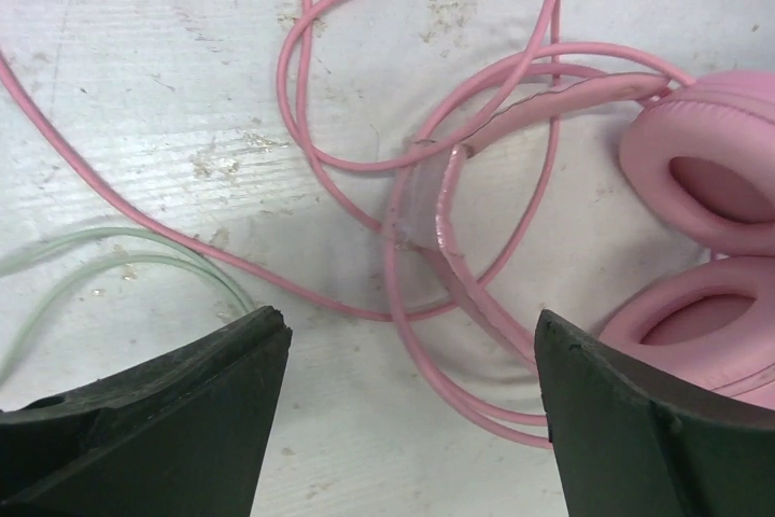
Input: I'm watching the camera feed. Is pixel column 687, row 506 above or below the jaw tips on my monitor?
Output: below
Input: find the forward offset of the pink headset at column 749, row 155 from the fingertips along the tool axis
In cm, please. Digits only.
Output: 7.1
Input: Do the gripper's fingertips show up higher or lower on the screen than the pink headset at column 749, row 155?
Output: lower
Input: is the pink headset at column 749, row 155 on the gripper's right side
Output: yes
